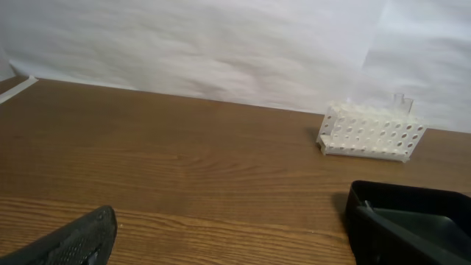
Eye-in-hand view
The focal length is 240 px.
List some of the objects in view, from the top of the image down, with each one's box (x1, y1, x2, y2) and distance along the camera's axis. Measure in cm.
- white test tube rack: [316, 94, 427, 162]; 45.1 cm
- black plastic bin: [346, 180, 471, 265]; 7.8 cm

